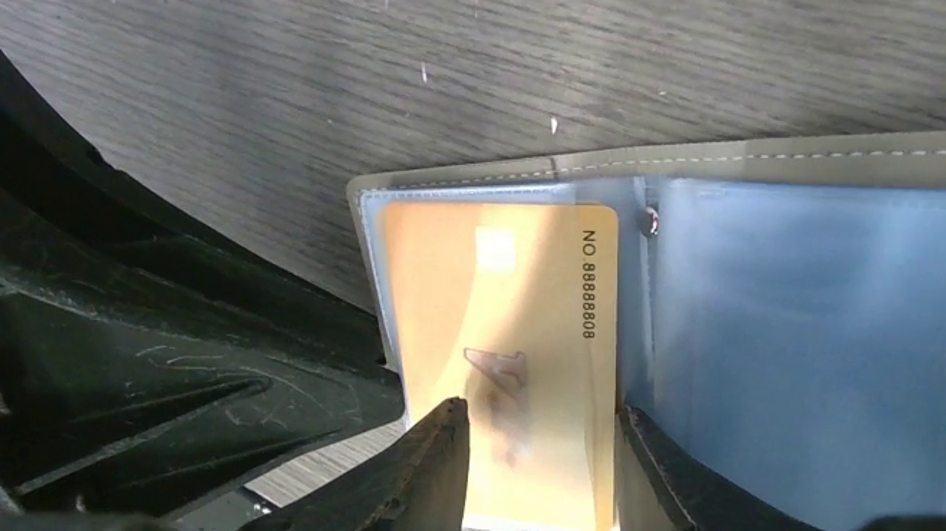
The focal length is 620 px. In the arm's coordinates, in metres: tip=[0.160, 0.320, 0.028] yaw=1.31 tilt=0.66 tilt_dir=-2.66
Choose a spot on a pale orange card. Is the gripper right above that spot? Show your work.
Pale orange card: pixel (500, 269)
Spot straight below the gripper: (541, 414)
Error right in the image ≈ -0.009 m
Error up in the image ≈ 0.035 m
Image right, in the arm's axes = (cos(yaw), sin(yaw)) = (cos(1.31), sin(1.31)) = (0.258, 0.966)
Image up, in the arm's axes = (-sin(yaw), cos(yaw)) = (-0.966, 0.258)
Move = error right * image right + error up * image up = -0.009 * (0.258, 0.966) + 0.035 * (-0.966, 0.258) = (-0.036, 0.000) m
Goal = tip + move = (0.160, 0.320) + (-0.036, 0.000) = (0.124, 0.320) m
Distance to move = sqrt((-0.036)^2 + 0.000^2) = 0.036 m
Lined up (within 0.02 m)? 0.036 >= 0.02, so no
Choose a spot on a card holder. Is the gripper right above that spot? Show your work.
Card holder: pixel (824, 307)
Spot straight below the gripper: (541, 414)
Error right in the image ≈ 0.057 m
Error up in the image ≈ 0.033 m
Image right, in the arm's axes = (cos(yaw), sin(yaw)) = (cos(1.31), sin(1.31)) = (0.258, 0.966)
Image up, in the arm's axes = (-sin(yaw), cos(yaw)) = (-0.966, 0.258)
Move = error right * image right + error up * image up = 0.057 * (0.258, 0.966) + 0.033 * (-0.966, 0.258) = (-0.017, 0.064) m
Goal = tip + move = (0.160, 0.320) + (-0.017, 0.064) = (0.143, 0.384) m
Distance to move = sqrt((-0.017)^2 + 0.064^2) = 0.066 m
Lined up (within 0.02 m)? 0.066 >= 0.02, so no
